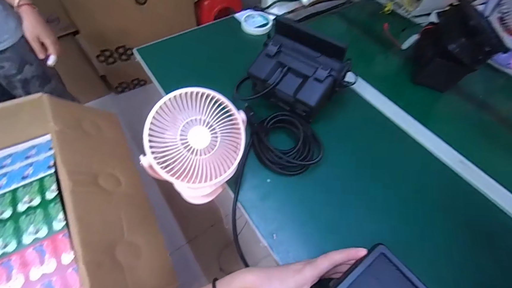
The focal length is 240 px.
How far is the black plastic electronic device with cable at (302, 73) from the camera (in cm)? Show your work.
Opposite edges: (264, 44), (342, 85)
True size ≈ 18.9 cm
Size in the image = √((342 − 264)² + (85 − 44)²) = 88 px
Depth = focal length × true size ÷ size in the image = 240 × 18.9 ÷ 88 = 51.5 cm
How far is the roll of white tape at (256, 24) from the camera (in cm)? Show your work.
Opposite edges: (240, 22), (272, 22)
True size ≈ 10.1 cm
Size in the image = 272 − 240 = 32 px
Depth = focal length × true size ÷ size in the image = 240 × 10.1 ÷ 32 = 75.8 cm
